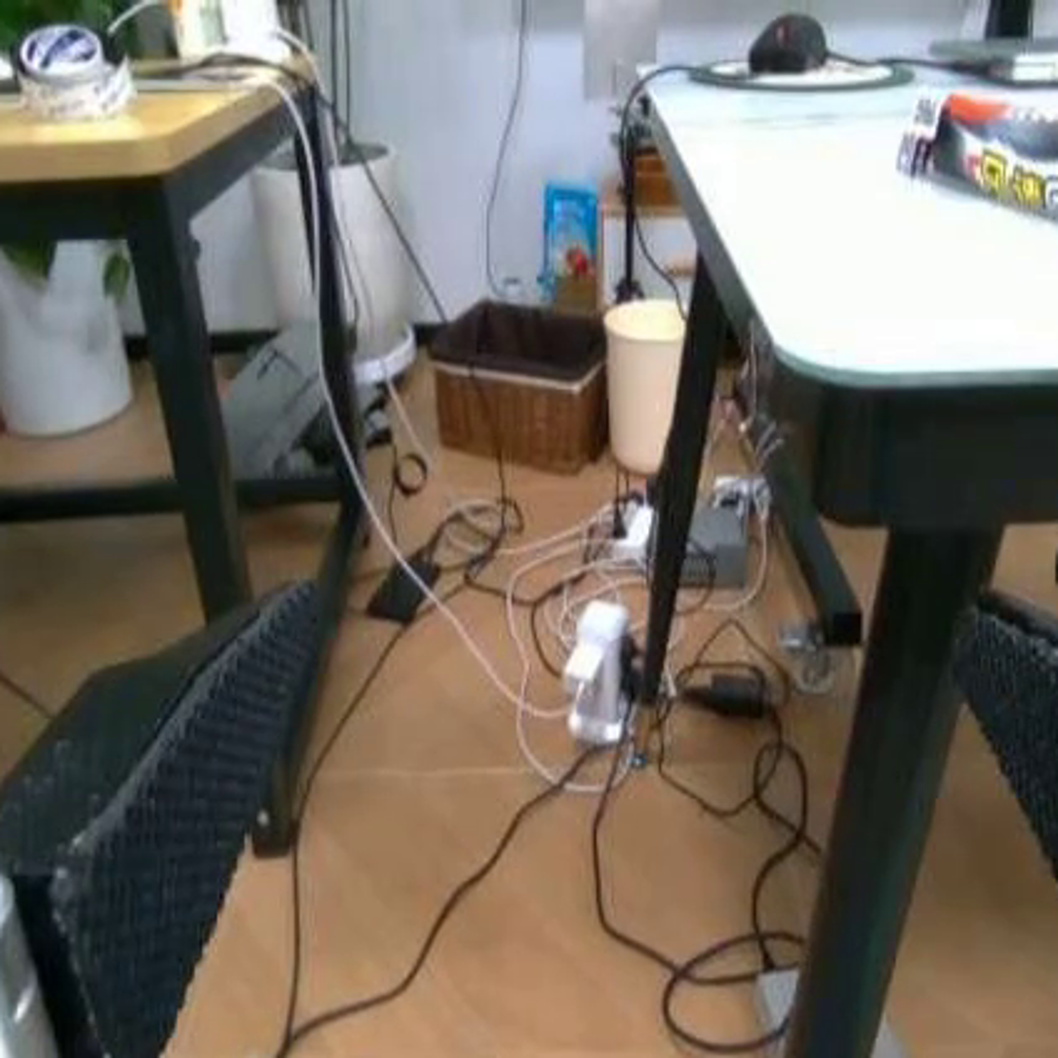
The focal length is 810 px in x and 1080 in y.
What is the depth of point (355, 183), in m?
2.061
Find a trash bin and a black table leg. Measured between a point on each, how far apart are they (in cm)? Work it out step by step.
Trash bin: at (645, 330), depth ≈ 187.4 cm
Black table leg: at (934, 572), depth ≈ 34.4 cm
Gap across the image ≈ 46.9 cm
Depth gap = 187.4 - 34.4 = 153.0 cm
Distance = sqrt(gap across the image^2 + depth gap^2) = sqrt(46.9^2 + 153.0^2) = 160.0 cm
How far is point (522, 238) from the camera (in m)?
2.503
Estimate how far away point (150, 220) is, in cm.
81.4
